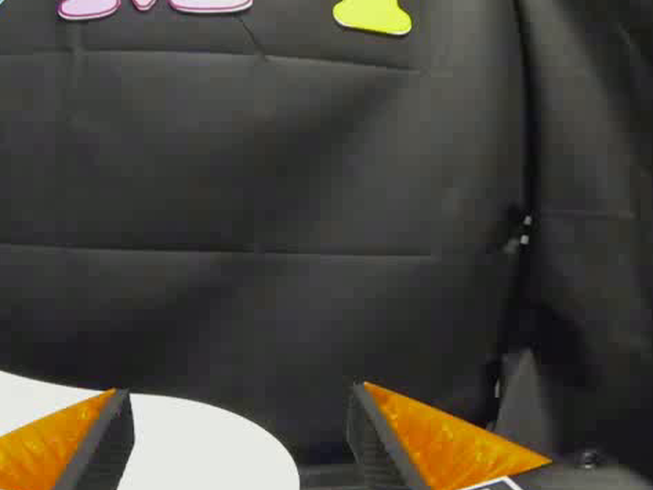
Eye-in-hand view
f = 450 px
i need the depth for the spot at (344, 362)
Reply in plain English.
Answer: Relative to the camera, the spot at (344, 362) sits at a depth of 78.3 centimeters.
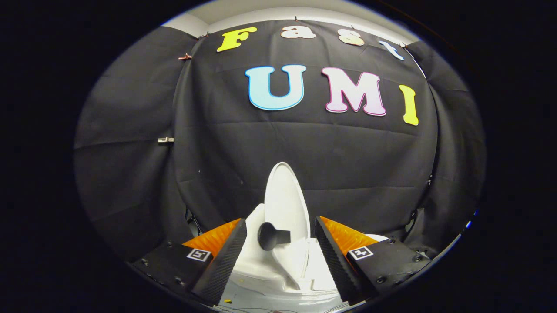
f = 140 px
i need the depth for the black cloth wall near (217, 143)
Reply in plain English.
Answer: Relative to the camera, the black cloth wall near (217, 143) sits at a depth of 71.6 centimeters.
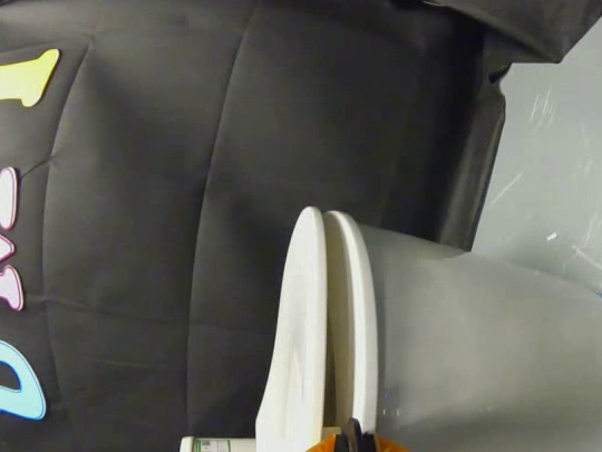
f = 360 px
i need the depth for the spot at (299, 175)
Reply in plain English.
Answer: Relative to the camera, the spot at (299, 175) sits at a depth of 67.9 centimeters.
